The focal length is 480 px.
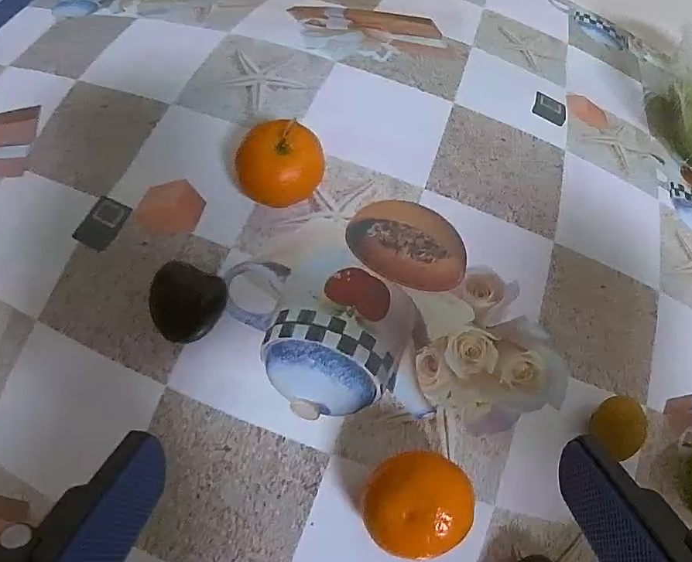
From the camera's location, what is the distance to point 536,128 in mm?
241

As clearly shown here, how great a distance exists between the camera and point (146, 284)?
0.597 ft

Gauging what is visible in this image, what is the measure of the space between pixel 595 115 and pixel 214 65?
0.228 metres

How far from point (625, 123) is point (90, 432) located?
337 mm

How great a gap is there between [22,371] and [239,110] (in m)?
0.158

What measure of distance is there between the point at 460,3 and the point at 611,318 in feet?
0.777

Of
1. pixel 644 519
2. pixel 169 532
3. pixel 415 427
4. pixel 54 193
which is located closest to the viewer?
pixel 644 519

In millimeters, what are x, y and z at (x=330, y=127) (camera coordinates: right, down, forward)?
(-8, -74, 223)

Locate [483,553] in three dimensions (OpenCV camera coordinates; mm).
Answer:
(52, 103, 154)

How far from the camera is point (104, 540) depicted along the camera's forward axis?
2.83 inches

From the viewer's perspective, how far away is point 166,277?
161 mm

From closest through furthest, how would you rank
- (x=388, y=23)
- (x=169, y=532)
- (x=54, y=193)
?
(x=169, y=532)
(x=54, y=193)
(x=388, y=23)

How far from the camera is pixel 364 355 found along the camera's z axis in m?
0.181

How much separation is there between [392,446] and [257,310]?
0.240 ft

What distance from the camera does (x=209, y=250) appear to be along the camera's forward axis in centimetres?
19.1

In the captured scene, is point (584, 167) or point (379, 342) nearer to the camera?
point (379, 342)

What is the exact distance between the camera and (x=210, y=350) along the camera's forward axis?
175 millimetres

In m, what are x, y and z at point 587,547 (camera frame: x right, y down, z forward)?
(0.100, 0.111, 0.157)

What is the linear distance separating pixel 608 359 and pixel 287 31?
246 mm

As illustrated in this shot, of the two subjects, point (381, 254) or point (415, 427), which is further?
point (381, 254)

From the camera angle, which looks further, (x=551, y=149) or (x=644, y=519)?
(x=551, y=149)

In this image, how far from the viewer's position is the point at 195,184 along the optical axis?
0.203 m

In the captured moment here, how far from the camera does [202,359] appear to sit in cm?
17.3
